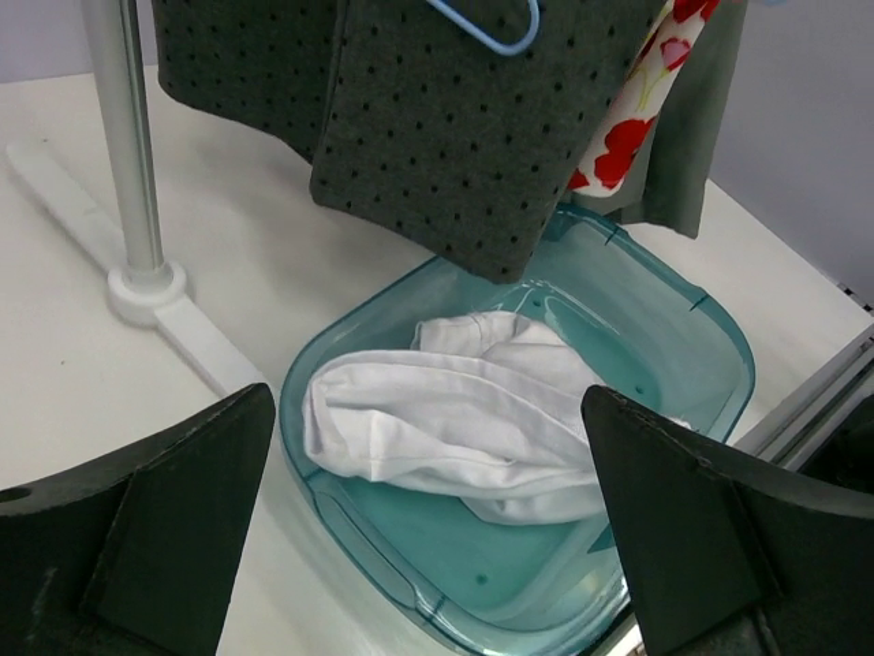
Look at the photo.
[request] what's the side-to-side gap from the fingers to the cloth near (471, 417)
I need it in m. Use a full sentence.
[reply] Centering the tool tip on the cloth near (471, 417) calls for a sideways translation of 0.022 m right.
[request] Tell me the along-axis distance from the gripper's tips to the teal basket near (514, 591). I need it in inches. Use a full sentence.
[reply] Looking down the gripper's axis, the fingertips are behind the teal basket near (514, 591) by 0.9 in.
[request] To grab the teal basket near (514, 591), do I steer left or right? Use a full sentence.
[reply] For alignment with the teal basket near (514, 591), the direction of travel is right.
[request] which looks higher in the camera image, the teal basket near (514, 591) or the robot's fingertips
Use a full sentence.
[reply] In the camera image, the robot's fingertips appear higher than the teal basket near (514, 591).
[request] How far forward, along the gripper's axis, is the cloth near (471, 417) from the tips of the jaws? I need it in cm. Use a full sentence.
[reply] The fingertips would draw level with the cloth near (471, 417) after a forward move of 10.0 cm.
